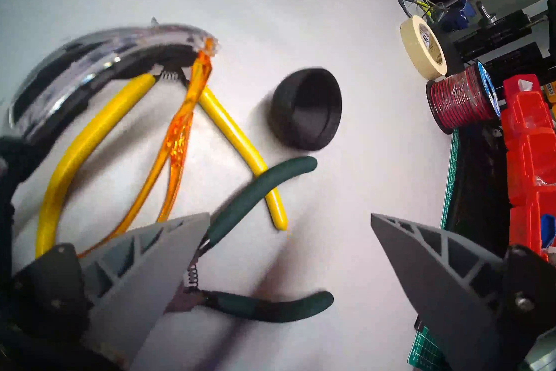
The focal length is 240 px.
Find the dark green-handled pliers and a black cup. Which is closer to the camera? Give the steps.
Dark green-handled pliers: pixel (189, 296), depth ~ 10.9 cm
Black cup: pixel (305, 116), depth ~ 17.4 cm
Compare the depths: 10.9 < 17.4
Closer to the camera: dark green-handled pliers
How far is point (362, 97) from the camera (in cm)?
26.0
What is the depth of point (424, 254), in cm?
7.3
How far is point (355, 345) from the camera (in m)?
0.172
